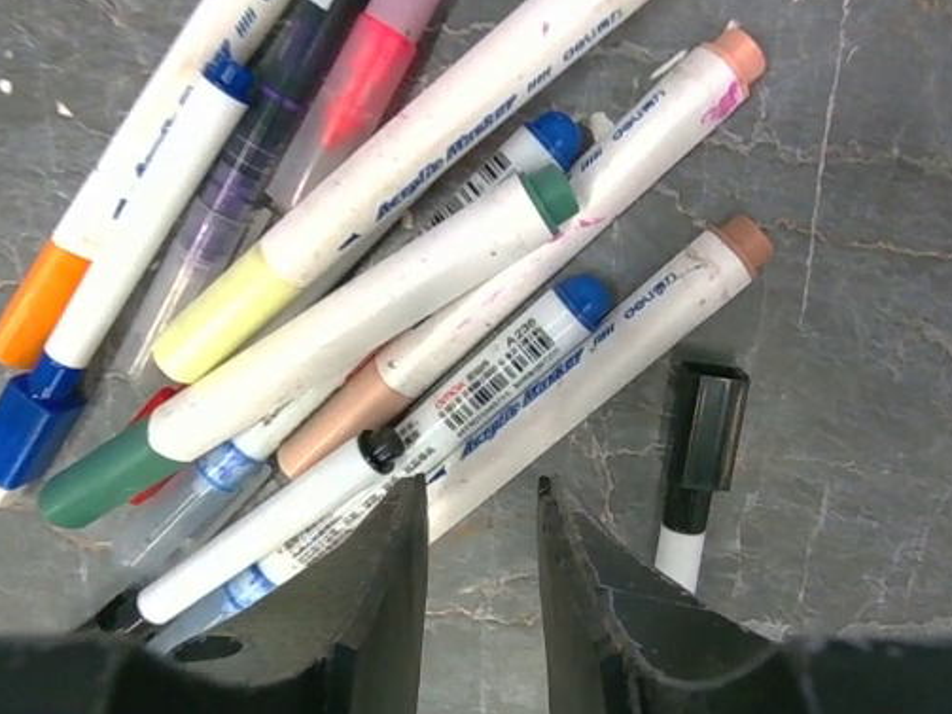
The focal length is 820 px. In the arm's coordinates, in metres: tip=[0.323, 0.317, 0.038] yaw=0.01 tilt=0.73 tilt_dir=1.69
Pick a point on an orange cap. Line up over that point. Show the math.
Orange cap: pixel (44, 290)
Where the gripper would land: (489, 471)
Error right in the image ~ -0.092 m
Error up in the image ~ 0.036 m
Image right, in the arm's axes = (cos(yaw), sin(yaw)) = (cos(0.01), sin(0.01)) = (1.000, 0.010)
Image up, in the arm's axes = (-sin(yaw), cos(yaw)) = (-0.010, 1.000)
Move = error right * image right + error up * image up = -0.092 * (1.000, 0.010) + 0.036 * (-0.010, 1.000) = (-0.092, 0.035) m
Target = tip + move = (0.323, 0.317) + (-0.092, 0.035) = (0.231, 0.352) m
Length of the move = sqrt((-0.092)**2 + 0.035**2) = 0.098 m
Lined up to begin with (within 0.02 m)? 0.098 >= 0.02, so no
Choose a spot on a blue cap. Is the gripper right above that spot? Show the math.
Blue cap: pixel (580, 290)
Where the gripper would land: (489, 471)
Error right in the image ~ 0.017 m
Error up in the image ~ 0.036 m
Image right, in the arm's axes = (cos(yaw), sin(yaw)) = (cos(0.01), sin(0.01)) = (1.000, 0.010)
Image up, in the arm's axes = (-sin(yaw), cos(yaw)) = (-0.010, 1.000)
Move = error right * image right + error up * image up = 0.017 * (1.000, 0.010) + 0.036 * (-0.010, 1.000) = (0.017, 0.036) m
Target = tip + move = (0.323, 0.317) + (0.017, 0.036) = (0.340, 0.353) m
Length of the move = sqrt(0.017**2 + 0.036**2) = 0.040 m
Lined up (within 0.02 m)? 0.040 >= 0.02, so no
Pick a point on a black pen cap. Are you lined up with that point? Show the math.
Black pen cap: pixel (708, 385)
Where the gripper would land: (489, 471)
Error right in the image ~ 0.042 m
Error up in the image ~ 0.019 m
Image right, in the arm's axes = (cos(yaw), sin(yaw)) = (cos(0.01), sin(0.01)) = (1.000, 0.010)
Image up, in the arm's axes = (-sin(yaw), cos(yaw)) = (-0.010, 1.000)
Move = error right * image right + error up * image up = 0.042 * (1.000, 0.010) + 0.019 * (-0.010, 1.000) = (0.042, 0.019) m
Target = tip + move = (0.323, 0.317) + (0.042, 0.019) = (0.365, 0.336) m
Length of the move = sqrt(0.042**2 + 0.019**2) = 0.046 m
Lined up (within 0.02 m)? 0.046 >= 0.02, so no
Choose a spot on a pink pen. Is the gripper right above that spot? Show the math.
Pink pen: pixel (379, 48)
Where the gripper would land: (489, 471)
Error right in the image ~ -0.020 m
Error up in the image ~ 0.081 m
Image right, in the arm's axes = (cos(yaw), sin(yaw)) = (cos(0.01), sin(0.01)) = (1.000, 0.010)
Image up, in the arm's axes = (-sin(yaw), cos(yaw)) = (-0.010, 1.000)
Move = error right * image right + error up * image up = -0.020 * (1.000, 0.010) + 0.081 * (-0.010, 1.000) = (-0.021, 0.081) m
Target = tip + move = (0.323, 0.317) + (-0.021, 0.081) = (0.302, 0.398) m
Length of the move = sqrt((-0.021)**2 + 0.081**2) = 0.084 m
Lined up (within 0.02 m)? 0.084 >= 0.02, so no
